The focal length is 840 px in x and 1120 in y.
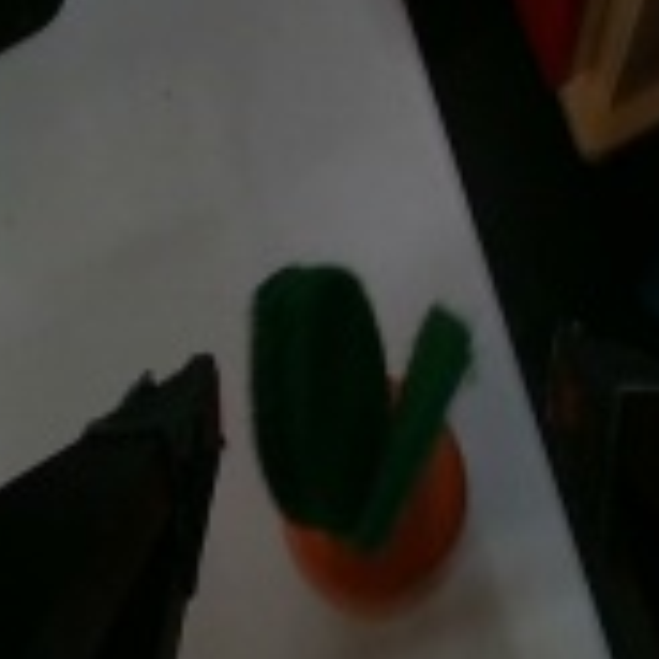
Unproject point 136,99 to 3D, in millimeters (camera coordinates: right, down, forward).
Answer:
(-60, -54, 260)

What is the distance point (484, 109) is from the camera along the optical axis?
0.811ft

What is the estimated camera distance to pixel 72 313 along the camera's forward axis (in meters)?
0.254

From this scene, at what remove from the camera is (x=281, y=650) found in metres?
0.232

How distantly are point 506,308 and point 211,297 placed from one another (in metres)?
0.085

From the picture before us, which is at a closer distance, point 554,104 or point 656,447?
point 656,447

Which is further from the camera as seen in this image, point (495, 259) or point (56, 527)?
point (495, 259)

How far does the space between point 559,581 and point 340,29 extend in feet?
0.444

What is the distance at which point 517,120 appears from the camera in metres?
0.245

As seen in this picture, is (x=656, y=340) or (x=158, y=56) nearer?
(x=656, y=340)

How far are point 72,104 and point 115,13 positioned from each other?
0.084 feet

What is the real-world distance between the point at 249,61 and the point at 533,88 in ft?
0.282

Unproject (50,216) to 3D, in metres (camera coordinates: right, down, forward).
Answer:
(-0.086, -0.026, 0.259)

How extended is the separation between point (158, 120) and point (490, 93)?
10.1 cm

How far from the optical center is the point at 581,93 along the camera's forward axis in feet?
0.755

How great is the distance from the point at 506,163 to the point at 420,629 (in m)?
0.102

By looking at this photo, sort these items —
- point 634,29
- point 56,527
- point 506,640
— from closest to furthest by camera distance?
point 56,527, point 634,29, point 506,640

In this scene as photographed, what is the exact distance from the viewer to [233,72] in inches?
10.11

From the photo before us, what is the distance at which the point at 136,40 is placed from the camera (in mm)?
263

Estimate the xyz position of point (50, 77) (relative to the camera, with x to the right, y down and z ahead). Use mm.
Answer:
(-88, -60, 266)

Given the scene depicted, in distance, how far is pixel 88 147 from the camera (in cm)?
26.1

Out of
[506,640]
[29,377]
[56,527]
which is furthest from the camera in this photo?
[29,377]

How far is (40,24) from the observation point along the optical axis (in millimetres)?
269
